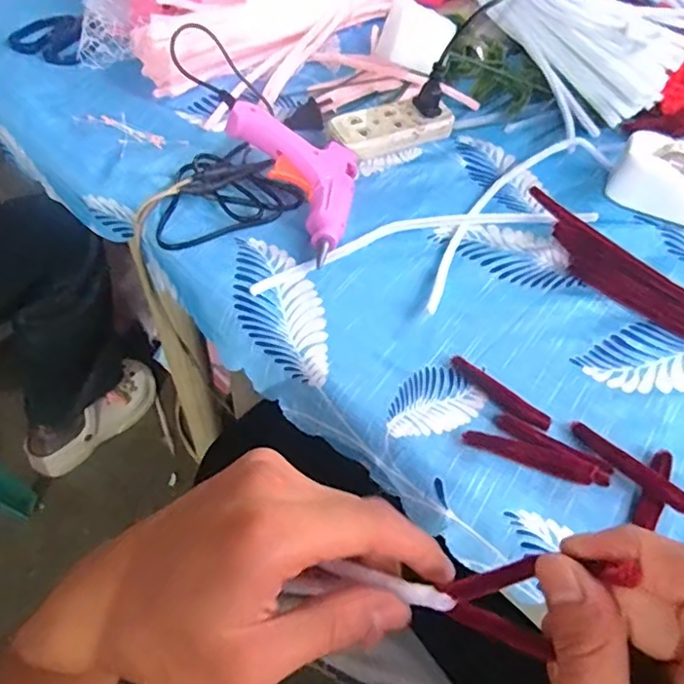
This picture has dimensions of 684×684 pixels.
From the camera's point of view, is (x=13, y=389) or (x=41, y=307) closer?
(x=41, y=307)

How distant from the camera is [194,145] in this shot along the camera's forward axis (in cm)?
50.0

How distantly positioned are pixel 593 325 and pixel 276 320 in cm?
22.8

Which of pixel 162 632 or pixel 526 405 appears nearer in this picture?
pixel 162 632

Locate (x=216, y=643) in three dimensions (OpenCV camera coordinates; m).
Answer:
(-0.043, 0.104, 0.205)

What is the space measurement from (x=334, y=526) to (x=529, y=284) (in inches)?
11.55

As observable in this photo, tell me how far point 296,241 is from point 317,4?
280 mm

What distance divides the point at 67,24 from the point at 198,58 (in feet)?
0.677

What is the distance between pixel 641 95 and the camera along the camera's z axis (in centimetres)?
52.1

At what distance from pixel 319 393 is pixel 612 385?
0.199 meters

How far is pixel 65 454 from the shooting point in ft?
3.415

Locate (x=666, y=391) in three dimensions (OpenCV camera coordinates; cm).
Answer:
(22.0, 3.3, 40.2)

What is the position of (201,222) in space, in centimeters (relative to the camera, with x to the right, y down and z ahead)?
(-10.6, -9.0, 44.7)

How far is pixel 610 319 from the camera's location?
433 millimetres

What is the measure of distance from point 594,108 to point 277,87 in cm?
29.3

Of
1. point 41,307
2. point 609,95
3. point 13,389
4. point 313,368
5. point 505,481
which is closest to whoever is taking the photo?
point 505,481

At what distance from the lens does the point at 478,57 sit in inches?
22.63

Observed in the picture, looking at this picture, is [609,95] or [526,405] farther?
[609,95]

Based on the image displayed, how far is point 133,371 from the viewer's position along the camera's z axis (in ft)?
3.688

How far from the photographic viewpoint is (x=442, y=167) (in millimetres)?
520

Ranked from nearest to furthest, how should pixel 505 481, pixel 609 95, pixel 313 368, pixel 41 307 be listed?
pixel 505 481, pixel 313 368, pixel 609 95, pixel 41 307

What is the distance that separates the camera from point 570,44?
20.93 inches

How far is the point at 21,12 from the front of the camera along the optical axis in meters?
0.596
